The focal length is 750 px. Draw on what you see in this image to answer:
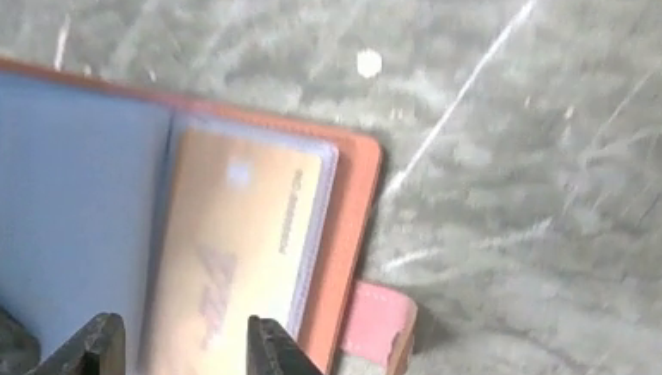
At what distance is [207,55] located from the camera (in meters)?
0.242

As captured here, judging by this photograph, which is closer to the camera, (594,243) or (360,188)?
(594,243)

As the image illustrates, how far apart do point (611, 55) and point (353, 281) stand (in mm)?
89

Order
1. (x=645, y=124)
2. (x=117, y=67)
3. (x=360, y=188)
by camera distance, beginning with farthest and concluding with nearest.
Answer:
(x=117, y=67)
(x=360, y=188)
(x=645, y=124)

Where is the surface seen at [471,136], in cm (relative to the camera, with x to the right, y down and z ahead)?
(3.7, -1.3, 21.1)

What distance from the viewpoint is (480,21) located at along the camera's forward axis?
0.210 metres

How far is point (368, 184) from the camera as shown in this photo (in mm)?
218

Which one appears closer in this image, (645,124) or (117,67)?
(645,124)

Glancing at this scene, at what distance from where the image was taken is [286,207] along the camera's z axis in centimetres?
22.2

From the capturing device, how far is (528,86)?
0.674 feet

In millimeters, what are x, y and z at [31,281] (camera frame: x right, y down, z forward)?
(-86, 27, 204)

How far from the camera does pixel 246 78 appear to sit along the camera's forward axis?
0.237m

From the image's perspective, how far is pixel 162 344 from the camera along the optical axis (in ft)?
0.789

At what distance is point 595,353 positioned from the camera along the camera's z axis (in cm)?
19.8

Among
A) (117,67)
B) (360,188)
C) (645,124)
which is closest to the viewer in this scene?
(645,124)

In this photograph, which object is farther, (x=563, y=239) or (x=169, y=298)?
(x=169, y=298)

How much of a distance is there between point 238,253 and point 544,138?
9.2 centimetres

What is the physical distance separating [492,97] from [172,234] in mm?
104

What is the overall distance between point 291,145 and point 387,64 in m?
0.036

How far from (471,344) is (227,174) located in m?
0.087

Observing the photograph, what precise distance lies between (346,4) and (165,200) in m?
0.082

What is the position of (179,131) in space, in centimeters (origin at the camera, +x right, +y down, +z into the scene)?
(-4.9, -1.8, 23.9)

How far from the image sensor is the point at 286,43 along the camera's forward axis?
232 mm
